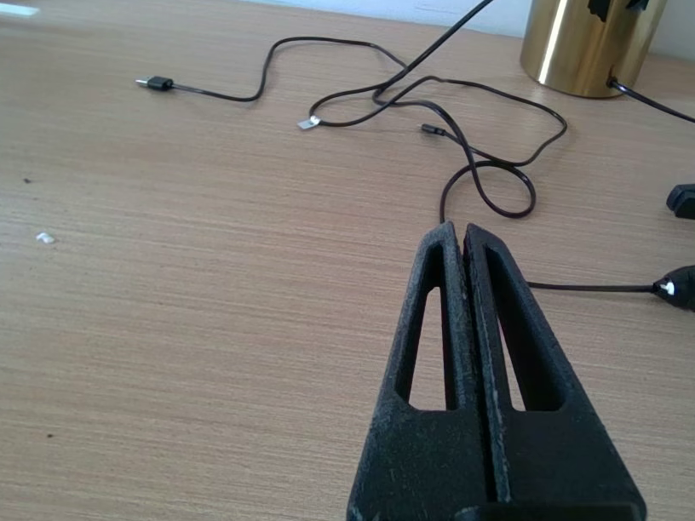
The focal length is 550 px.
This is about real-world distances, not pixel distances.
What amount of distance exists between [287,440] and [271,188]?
19.6 cm

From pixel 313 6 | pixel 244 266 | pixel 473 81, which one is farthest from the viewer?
pixel 313 6

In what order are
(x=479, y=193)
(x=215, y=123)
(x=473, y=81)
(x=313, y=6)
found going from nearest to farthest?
(x=479, y=193) → (x=215, y=123) → (x=473, y=81) → (x=313, y=6)

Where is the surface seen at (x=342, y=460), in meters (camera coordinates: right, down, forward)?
(-0.002, 0.100, 0.276)

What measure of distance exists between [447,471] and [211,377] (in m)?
0.26

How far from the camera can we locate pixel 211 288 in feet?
1.15

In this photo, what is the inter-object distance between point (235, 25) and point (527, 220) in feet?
1.25

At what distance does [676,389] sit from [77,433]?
1.071 ft

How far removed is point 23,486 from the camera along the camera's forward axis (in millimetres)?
272

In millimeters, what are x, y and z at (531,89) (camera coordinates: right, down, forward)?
(178, -166, 514)

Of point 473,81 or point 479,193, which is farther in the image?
point 473,81

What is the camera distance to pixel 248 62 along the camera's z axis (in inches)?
21.13

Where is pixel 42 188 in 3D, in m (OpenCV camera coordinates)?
(-0.213, -0.051, 0.414)

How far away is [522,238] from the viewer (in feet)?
1.25

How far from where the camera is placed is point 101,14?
594mm

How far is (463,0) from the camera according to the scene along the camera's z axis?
1.898 ft

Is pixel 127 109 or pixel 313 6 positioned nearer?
pixel 127 109

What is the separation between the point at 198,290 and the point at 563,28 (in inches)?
15.14

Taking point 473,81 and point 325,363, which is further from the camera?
point 473,81

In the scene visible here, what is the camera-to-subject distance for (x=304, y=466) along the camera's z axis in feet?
0.90

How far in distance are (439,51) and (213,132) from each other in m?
0.25

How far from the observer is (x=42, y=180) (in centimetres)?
42.0

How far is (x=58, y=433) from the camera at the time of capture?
290 millimetres
